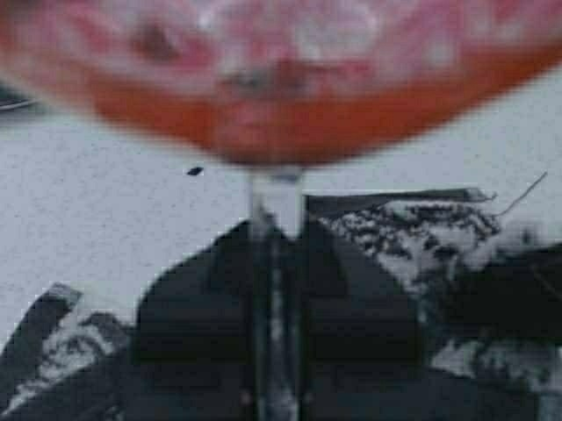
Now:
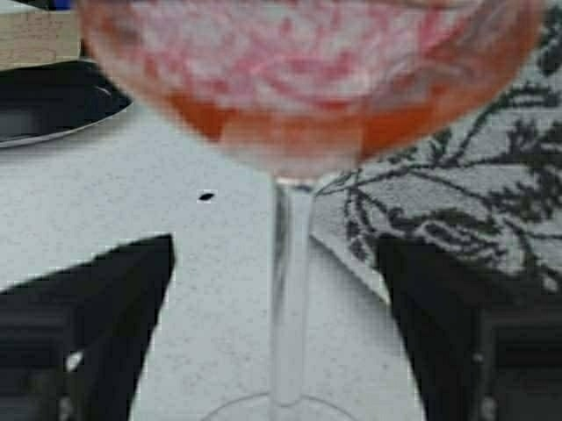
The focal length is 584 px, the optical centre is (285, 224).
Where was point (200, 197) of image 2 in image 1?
[187, 172]
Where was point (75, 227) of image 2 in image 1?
[58, 208]
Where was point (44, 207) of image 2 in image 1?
[25, 184]
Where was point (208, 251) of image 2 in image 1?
[197, 234]
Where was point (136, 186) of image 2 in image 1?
[121, 158]
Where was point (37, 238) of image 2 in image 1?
[19, 220]
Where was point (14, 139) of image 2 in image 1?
out of view
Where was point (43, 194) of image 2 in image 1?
[24, 168]
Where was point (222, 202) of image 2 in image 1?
[210, 177]
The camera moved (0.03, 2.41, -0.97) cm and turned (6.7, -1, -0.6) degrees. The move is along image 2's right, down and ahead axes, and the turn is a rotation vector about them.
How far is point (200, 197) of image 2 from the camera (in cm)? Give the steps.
In image 1: (187, 172)
Lens distortion: small
Without the rotation = (187, 172) rotated by (-6.7, 1, 0.6) degrees = (198, 240)
Parallax in y = 240 − 197 = 43 px
Pixels from centre = 240 − 224 = 16 px
Depth = (focal length × move down − pixels from centre × move ahead) / parallax = (584 × 2.41 − 16 × (-0.97)) / 43 = (1407.44 − (-15.52)) / 43 = 1422.96 / 43 = 33.1 cm
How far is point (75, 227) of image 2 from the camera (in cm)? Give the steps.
In image 1: (58, 208)
Lens distortion: small
Without the rotation = (58, 208) rotated by (-6.7, 1, 0.6) degrees = (69, 274)
Parallax in y = 274 − 227 = 47 px
Pixels from centre = 274 − 224 = 50 px
Depth = (focal length × move down − pixels from centre × move ahead) / parallax = (584 × 2.41 − 50 × (-0.97)) / 47 = (1407.44 − (-48.5)) / 47 = 1455.94 / 47 = 31.0 cm
